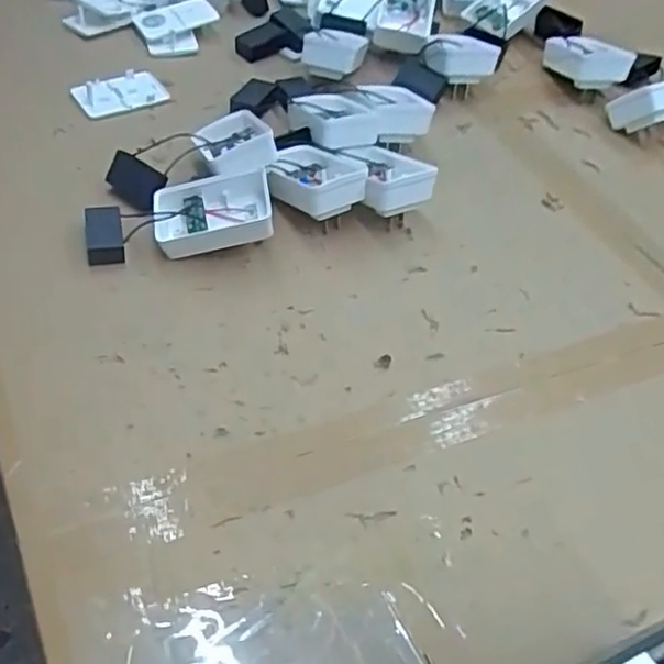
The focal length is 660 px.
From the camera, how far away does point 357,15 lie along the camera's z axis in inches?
30.74

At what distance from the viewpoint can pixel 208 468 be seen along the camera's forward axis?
1.306ft

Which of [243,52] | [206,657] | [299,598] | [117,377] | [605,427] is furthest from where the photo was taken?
[243,52]

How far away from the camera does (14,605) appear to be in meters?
0.983

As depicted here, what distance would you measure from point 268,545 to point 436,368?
18.5 centimetres

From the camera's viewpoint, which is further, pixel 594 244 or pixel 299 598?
pixel 594 244

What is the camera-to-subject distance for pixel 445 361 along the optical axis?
19.56 inches

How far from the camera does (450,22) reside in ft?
2.838

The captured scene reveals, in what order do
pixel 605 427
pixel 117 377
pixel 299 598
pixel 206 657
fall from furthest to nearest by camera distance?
pixel 605 427 → pixel 117 377 → pixel 299 598 → pixel 206 657

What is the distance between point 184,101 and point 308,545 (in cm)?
46.6

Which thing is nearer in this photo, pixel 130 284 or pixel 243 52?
pixel 130 284

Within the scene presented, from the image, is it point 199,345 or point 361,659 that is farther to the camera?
point 199,345

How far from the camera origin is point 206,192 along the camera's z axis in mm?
524

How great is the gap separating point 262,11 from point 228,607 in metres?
0.690

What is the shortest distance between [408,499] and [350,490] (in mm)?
36

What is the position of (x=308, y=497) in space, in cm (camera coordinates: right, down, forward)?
(-1.5, 10.2, 39.9)

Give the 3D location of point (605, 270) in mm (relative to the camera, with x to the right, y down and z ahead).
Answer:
(212, -45, 591)

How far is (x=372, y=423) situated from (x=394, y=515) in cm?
6.6

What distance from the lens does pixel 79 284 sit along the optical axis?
19.17 inches

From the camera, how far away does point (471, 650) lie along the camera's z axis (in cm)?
36.1

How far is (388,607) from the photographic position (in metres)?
0.362

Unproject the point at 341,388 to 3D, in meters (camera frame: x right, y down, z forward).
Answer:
(0.004, 0.040, 0.462)

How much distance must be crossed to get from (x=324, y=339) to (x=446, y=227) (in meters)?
0.179
